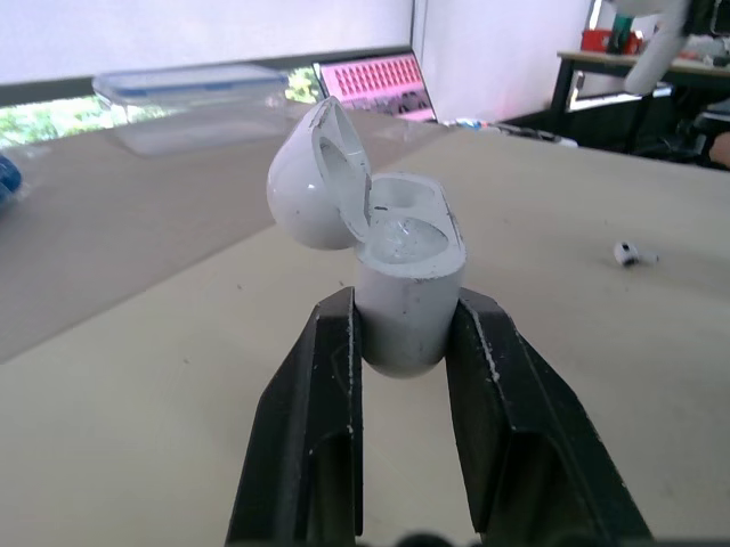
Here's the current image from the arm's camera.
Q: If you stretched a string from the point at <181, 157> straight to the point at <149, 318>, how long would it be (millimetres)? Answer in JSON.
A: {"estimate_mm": 291}
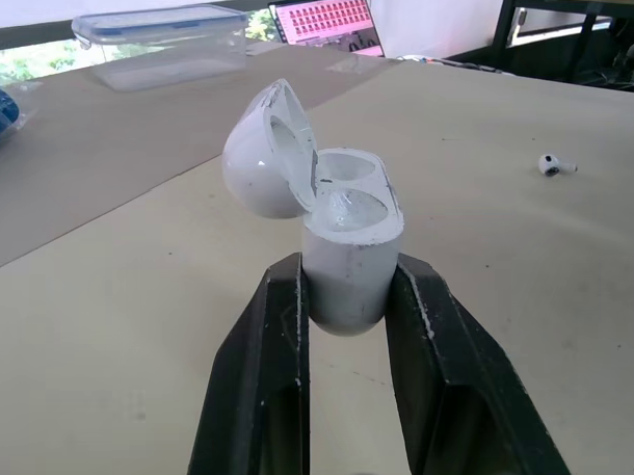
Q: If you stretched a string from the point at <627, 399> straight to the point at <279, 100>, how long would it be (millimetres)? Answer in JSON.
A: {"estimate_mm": 180}
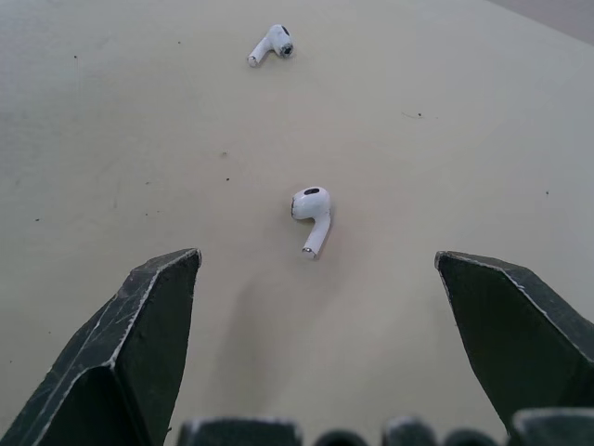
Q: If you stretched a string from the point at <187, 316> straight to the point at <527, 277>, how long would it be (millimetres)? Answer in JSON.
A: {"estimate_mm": 78}
